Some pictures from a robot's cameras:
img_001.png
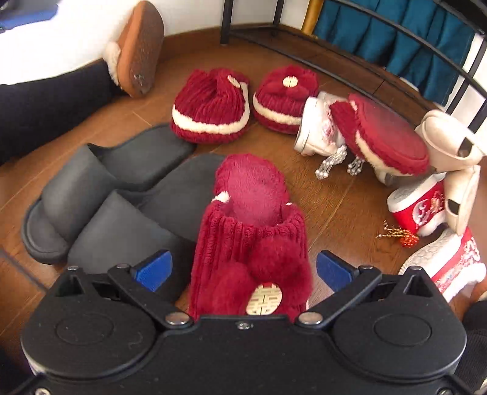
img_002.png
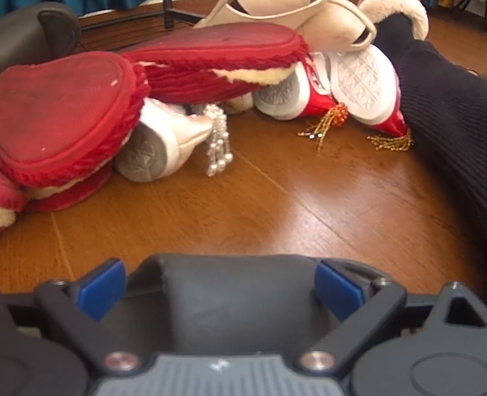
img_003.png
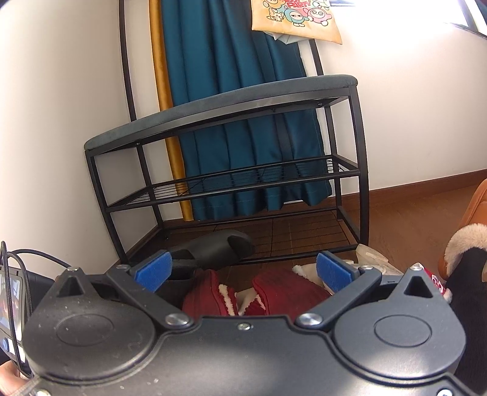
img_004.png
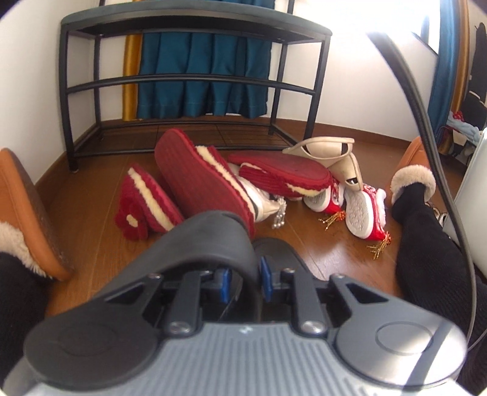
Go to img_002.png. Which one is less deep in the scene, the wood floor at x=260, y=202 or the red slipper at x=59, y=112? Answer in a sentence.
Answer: Of the wood floor at x=260, y=202 and the red slipper at x=59, y=112, the one in front from the camera's view is the red slipper.
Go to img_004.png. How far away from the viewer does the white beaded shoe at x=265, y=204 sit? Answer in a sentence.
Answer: The white beaded shoe at x=265, y=204 sits 39.7 cm from the camera.
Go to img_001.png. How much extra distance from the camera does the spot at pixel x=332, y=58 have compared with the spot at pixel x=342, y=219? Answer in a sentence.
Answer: The distance from the camera to the spot at pixel x=332, y=58 exceeds that to the spot at pixel x=342, y=219 by 35.9 cm.
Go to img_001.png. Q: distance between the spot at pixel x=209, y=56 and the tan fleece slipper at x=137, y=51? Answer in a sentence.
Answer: The vector from the spot at pixel x=209, y=56 to the tan fleece slipper at x=137, y=51 has a length of 33.5 cm.
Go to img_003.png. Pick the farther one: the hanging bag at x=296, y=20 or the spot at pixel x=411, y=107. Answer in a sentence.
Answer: Of the two, the hanging bag at x=296, y=20 and the spot at pixel x=411, y=107, the farther is the spot at pixel x=411, y=107.
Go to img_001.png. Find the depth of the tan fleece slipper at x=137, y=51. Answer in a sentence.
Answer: The tan fleece slipper at x=137, y=51 has a depth from the camera of 38.6 cm.
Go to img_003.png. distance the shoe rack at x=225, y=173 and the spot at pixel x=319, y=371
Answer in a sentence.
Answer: The segment joining the shoe rack at x=225, y=173 and the spot at pixel x=319, y=371 has a length of 84.8 cm.
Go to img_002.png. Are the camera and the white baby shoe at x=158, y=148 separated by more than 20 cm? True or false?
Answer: true
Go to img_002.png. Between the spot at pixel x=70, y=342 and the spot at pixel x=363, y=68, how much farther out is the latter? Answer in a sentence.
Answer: The difference in camera distance, the spot at pixel x=363, y=68 minus the spot at pixel x=70, y=342, is 30.1 cm.
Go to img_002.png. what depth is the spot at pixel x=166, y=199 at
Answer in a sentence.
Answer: The range from the camera to the spot at pixel x=166, y=199 is 29.4 cm.
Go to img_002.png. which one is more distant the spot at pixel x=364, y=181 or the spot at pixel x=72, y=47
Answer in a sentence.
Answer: Between the spot at pixel x=364, y=181 and the spot at pixel x=72, y=47, the greater distance from the camera belongs to the spot at pixel x=72, y=47.
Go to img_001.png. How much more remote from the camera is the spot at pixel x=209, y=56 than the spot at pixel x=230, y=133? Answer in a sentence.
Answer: Measured from the camera, the spot at pixel x=209, y=56 sits behind the spot at pixel x=230, y=133 by 29.5 cm.
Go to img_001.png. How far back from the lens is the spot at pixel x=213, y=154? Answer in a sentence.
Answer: The spot at pixel x=213, y=154 has a depth from the camera of 34.9 cm.
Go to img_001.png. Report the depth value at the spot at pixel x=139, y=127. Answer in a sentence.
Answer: The distance between the camera and the spot at pixel x=139, y=127 comes out to 40.0 cm.
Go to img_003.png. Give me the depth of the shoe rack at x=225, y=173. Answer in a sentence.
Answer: The shoe rack at x=225, y=173 lies at roughly 86.8 cm from the camera.
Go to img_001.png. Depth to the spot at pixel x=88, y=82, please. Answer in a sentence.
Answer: The spot at pixel x=88, y=82 has a depth from the camera of 34.6 cm.
